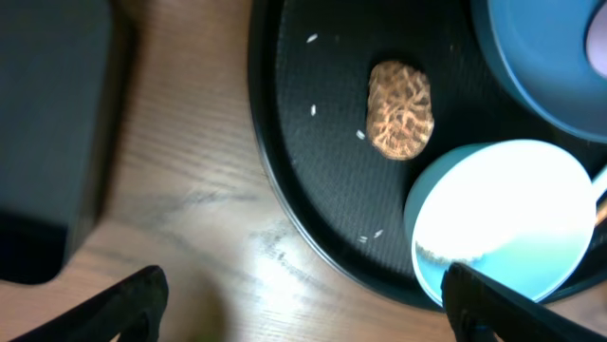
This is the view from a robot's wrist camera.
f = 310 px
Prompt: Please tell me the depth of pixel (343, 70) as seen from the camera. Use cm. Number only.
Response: 20.3

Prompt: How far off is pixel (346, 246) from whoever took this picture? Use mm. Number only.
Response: 235

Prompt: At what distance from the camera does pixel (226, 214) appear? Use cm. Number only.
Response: 22.8

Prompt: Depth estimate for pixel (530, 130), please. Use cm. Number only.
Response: 22.4

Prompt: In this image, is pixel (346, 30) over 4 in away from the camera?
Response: Yes

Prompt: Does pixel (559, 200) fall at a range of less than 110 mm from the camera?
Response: No

